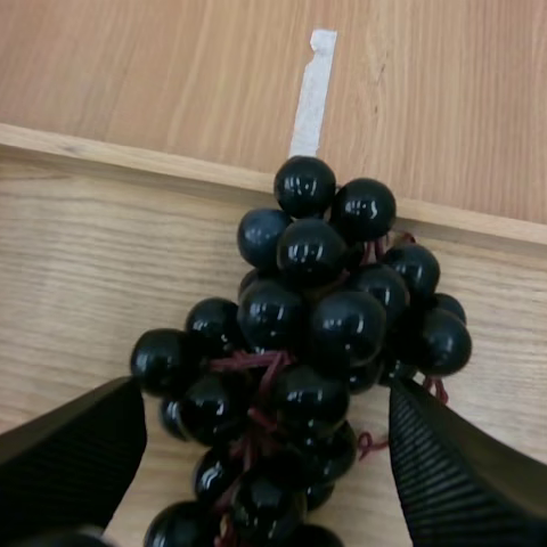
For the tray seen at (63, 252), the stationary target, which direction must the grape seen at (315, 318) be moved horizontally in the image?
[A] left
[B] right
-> [A] left
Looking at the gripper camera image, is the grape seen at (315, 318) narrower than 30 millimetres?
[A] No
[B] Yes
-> [B] Yes
